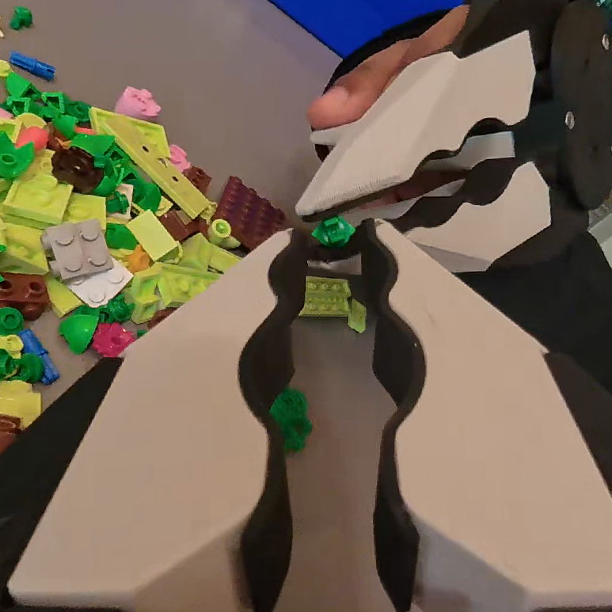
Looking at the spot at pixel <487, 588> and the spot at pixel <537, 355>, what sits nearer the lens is the spot at pixel <487, 588>.
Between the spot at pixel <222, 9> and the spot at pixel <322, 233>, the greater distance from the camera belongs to the spot at pixel <222, 9>.
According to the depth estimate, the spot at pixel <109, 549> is seventy millimetres from the camera.
